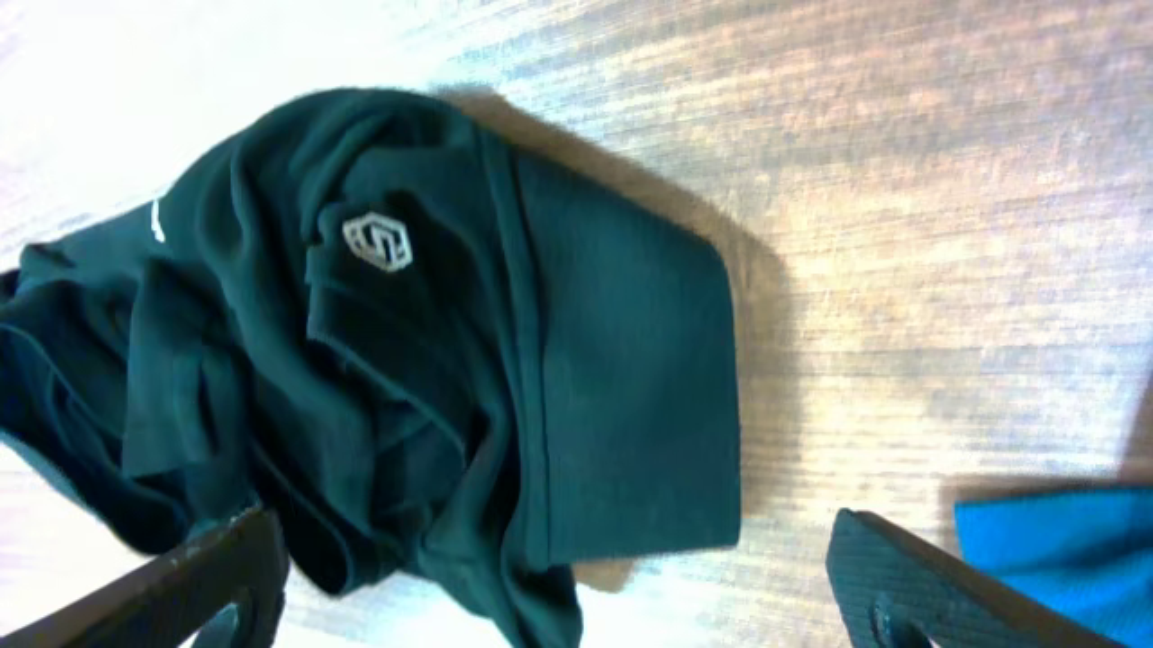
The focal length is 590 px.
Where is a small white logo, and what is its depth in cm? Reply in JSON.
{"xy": [373, 233], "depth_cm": 16.4}
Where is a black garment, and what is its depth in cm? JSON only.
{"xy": [390, 339], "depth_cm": 15.9}
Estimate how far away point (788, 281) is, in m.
0.166
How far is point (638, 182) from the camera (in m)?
0.180
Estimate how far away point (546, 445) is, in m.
0.165
